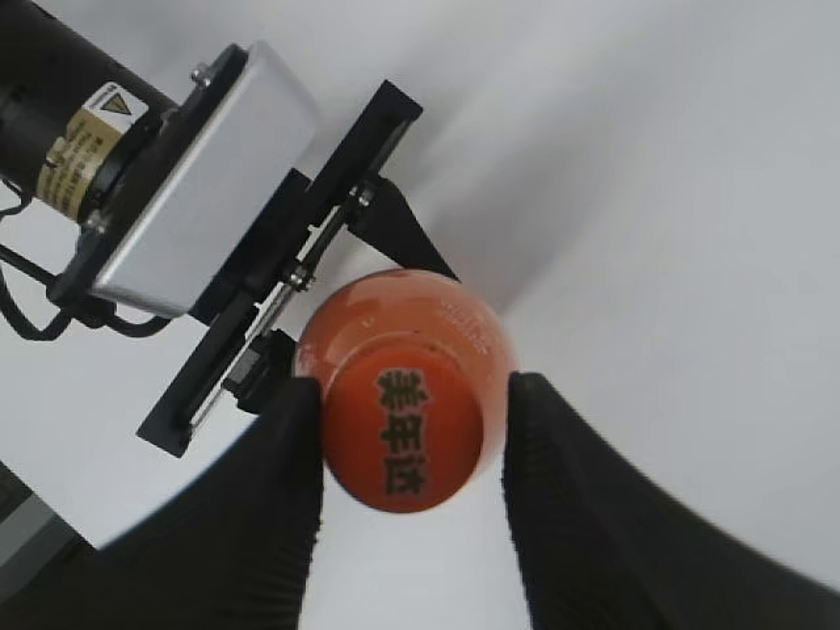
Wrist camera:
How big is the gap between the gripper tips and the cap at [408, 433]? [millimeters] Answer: ~6 millimetres
